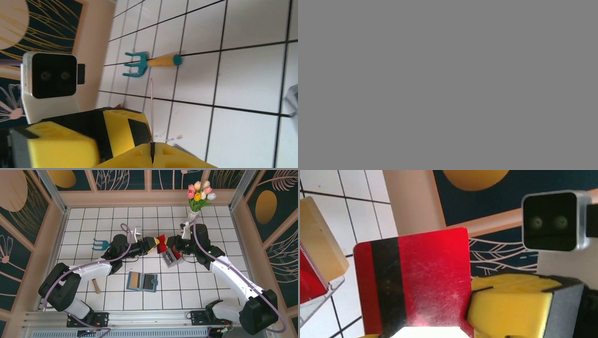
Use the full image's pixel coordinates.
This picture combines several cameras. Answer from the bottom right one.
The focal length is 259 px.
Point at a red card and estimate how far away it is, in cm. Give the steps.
Position in the image: (423, 291)
Edge pixels: (364, 329), (465, 316)
Size in pixels = √((465 - 364)² + (329 - 316)²) = 102 px
Actual size ≈ 4.6 cm
Distance from the camera = focal length · actual size / size in pixels = 259 · 4.6 / 102 = 11.7 cm
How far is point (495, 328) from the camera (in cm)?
12.1
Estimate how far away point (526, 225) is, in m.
0.20
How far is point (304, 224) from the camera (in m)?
0.24
